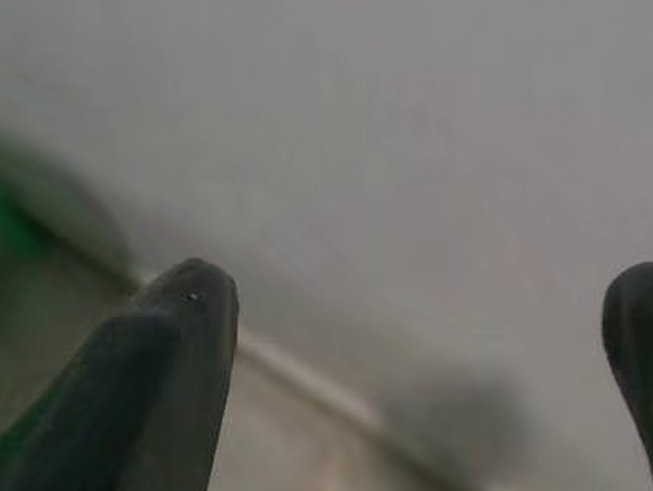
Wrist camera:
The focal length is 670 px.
**Question:** What depth would a depth sensor at the camera report for the spot at pixel (x=494, y=206)?
(1) 15 cm
(2) 27 cm
(3) 49 cm
**Answer:** 2

**Question:** Depth check: which is nearer the camera, the spot at pixel (x=486, y=339) or the spot at pixel (x=153, y=325)?
(1) the spot at pixel (x=153, y=325)
(2) the spot at pixel (x=486, y=339)
**Answer:** 1

**Question:** Estimate depth: the spot at pixel (x=561, y=243).
(1) 40 cm
(2) 60 cm
(3) 27 cm
**Answer:** 3

**Question:** Which object has the greater depth, the spot at pixel (x=362, y=428) or the spot at pixel (x=173, y=161)?
(1) the spot at pixel (x=173, y=161)
(2) the spot at pixel (x=362, y=428)
**Answer:** 2

**Question:** Quick one: depth of the spot at pixel (x=312, y=380)?
(1) 51 cm
(2) 81 cm
**Answer:** 2

**Question:** Work out how far the spot at pixel (x=312, y=380) is from the spot at pixel (x=362, y=428).
(1) 8 cm
(2) 4 cm
**Answer:** 1

